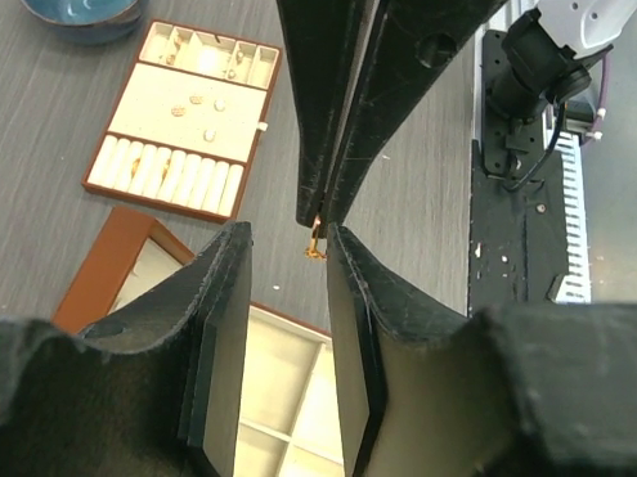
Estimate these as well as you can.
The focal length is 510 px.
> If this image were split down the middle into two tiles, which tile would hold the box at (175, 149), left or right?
left
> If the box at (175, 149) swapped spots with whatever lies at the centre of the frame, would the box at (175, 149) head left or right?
right
